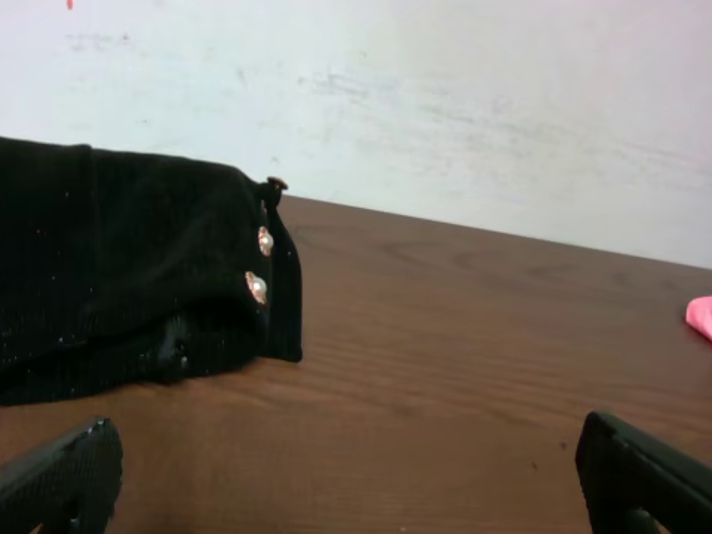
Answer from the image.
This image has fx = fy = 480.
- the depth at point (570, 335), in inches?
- 19.6 in or so.
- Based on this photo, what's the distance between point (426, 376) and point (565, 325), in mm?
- Somewhere around 210 mm.
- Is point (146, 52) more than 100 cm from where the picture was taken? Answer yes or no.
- No
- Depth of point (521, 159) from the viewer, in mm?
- Roughly 638 mm.
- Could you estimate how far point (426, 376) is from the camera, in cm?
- Maybe 38.5 cm.
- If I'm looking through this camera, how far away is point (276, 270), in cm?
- Around 40.2 cm.
